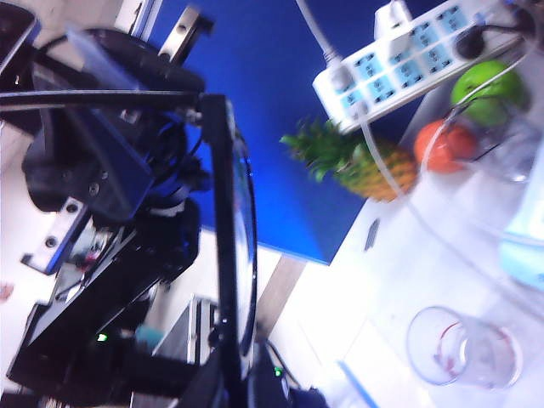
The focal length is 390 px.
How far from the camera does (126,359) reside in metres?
0.488

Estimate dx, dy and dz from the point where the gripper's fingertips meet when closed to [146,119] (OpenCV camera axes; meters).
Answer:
(-0.068, -0.086, 0.133)

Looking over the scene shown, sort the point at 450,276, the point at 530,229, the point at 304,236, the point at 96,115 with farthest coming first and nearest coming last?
the point at 304,236
the point at 450,276
the point at 530,229
the point at 96,115

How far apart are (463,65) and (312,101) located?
21.9cm

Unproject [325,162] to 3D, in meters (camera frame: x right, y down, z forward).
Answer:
(0.074, -0.060, 0.582)

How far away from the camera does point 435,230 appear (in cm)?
56.6

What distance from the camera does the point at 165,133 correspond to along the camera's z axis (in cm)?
23.9

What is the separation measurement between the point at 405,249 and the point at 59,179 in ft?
1.697

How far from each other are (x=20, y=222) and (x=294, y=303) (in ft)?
11.876

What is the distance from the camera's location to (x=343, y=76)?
1.837ft

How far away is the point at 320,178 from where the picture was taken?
604 mm

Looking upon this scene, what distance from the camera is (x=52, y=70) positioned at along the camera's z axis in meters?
0.223

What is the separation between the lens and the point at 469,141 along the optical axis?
1.671 ft

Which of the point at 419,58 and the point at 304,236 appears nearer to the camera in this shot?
the point at 419,58

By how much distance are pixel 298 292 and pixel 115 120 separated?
2242mm

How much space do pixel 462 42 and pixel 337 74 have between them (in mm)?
168

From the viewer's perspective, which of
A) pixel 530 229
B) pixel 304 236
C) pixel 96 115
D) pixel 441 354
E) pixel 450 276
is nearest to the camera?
pixel 96 115

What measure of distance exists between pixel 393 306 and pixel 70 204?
1.649 ft

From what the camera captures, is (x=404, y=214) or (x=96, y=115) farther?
(x=404, y=214)

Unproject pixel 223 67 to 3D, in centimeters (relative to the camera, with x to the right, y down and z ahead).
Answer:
(-7.6, -19.6, 56.0)

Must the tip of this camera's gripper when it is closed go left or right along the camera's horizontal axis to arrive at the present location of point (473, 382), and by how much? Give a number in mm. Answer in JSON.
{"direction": "right", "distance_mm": 205}

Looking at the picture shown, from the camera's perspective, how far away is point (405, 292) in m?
0.581

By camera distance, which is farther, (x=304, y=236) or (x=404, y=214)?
(x=304, y=236)

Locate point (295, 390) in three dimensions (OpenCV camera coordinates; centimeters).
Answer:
(3.1, 31.1, 64.2)

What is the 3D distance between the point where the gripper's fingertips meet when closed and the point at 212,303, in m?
2.525

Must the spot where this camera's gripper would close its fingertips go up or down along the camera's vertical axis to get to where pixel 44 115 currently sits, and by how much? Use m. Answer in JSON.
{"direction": "up", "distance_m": 0.077}

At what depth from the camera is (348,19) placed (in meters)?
0.585
